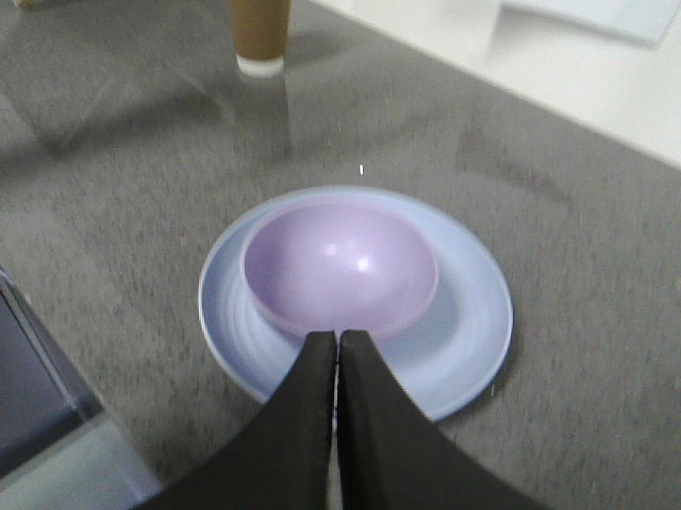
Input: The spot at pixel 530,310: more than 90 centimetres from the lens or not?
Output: no
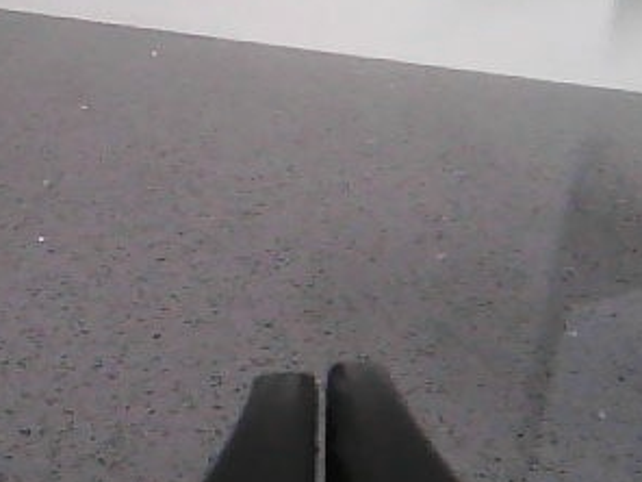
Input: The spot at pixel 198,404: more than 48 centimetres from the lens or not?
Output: no
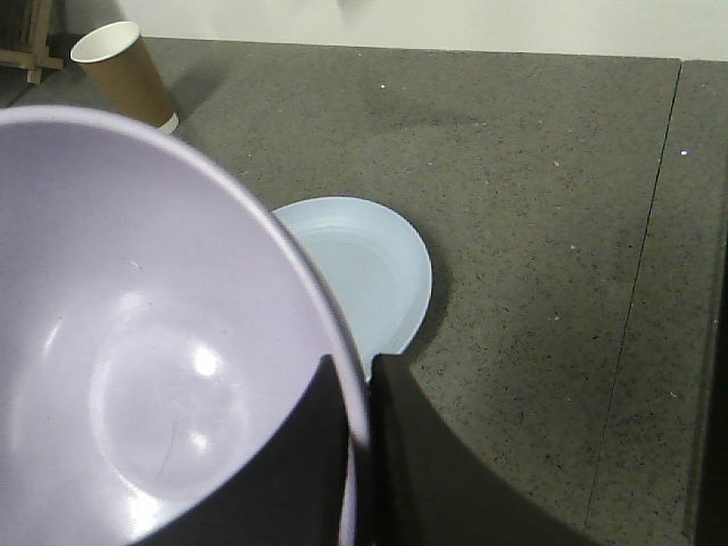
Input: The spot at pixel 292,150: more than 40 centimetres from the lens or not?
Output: yes
